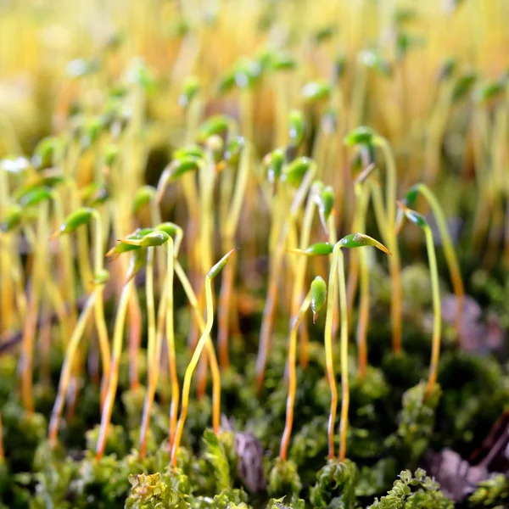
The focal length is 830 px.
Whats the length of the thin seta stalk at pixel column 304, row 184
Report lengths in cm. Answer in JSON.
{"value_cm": 1.7}
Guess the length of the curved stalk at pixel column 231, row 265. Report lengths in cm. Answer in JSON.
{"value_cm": 1.7}
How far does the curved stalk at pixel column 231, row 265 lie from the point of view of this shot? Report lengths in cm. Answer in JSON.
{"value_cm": 6.5}
